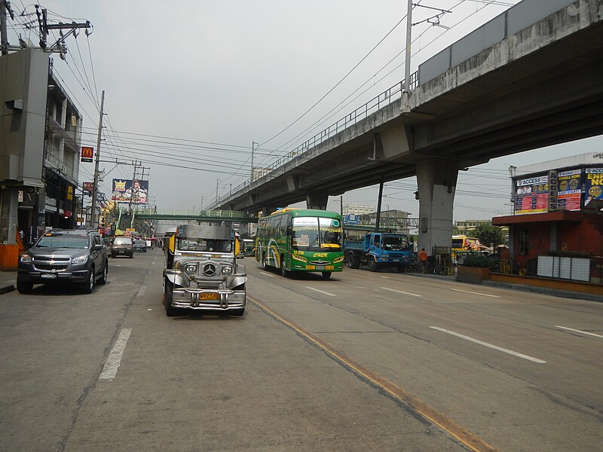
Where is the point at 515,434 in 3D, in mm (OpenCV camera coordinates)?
(1984, 1935, 4359)

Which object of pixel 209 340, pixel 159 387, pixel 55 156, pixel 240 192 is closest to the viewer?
pixel 159 387

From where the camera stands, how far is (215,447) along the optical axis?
3885 mm

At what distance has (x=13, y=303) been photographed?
11969 millimetres

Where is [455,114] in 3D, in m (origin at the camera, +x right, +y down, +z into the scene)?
(8.56, -6.18, 26.09)

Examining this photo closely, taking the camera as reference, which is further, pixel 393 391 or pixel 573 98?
pixel 573 98

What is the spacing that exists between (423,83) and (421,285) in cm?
1110

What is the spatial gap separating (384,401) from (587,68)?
18615 mm

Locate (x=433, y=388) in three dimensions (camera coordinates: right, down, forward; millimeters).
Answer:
(1593, 1967, 5688)

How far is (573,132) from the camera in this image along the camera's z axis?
24484 mm

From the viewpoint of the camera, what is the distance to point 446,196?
1284 inches

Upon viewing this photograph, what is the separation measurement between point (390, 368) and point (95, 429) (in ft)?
12.7

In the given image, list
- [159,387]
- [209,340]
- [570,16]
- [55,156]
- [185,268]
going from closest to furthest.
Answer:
[159,387] → [209,340] → [185,268] → [570,16] → [55,156]

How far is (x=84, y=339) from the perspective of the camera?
8000 millimetres

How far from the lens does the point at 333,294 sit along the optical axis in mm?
16234

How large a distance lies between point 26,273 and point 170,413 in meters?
10.8

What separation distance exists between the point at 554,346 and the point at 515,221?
75.8ft

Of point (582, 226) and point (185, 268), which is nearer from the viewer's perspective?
point (185, 268)

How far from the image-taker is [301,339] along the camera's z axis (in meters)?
8.33

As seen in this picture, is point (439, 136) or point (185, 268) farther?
point (439, 136)

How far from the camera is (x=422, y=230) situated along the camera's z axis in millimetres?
32969

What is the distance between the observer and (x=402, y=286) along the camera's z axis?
21.1 metres

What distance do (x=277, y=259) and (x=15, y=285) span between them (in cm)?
1260
